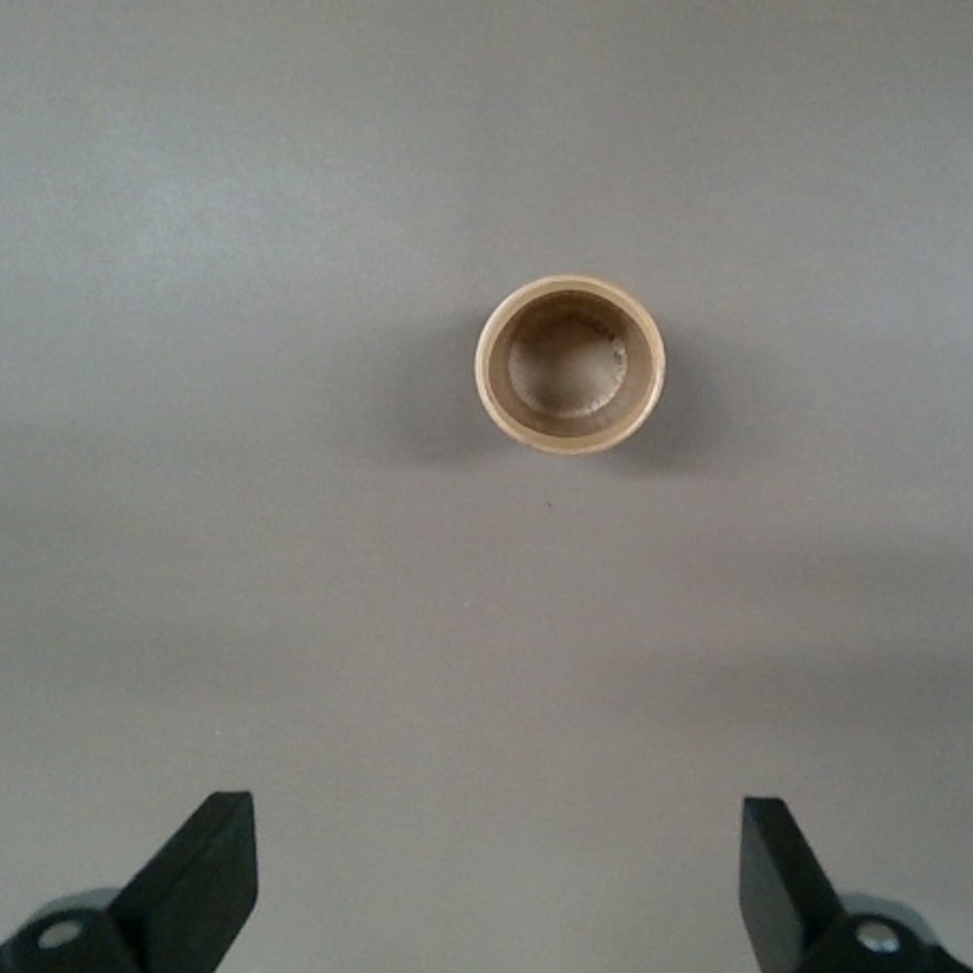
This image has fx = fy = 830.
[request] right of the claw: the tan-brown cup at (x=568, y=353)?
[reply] yes
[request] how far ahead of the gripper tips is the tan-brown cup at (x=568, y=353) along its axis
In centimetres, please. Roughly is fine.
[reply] 33
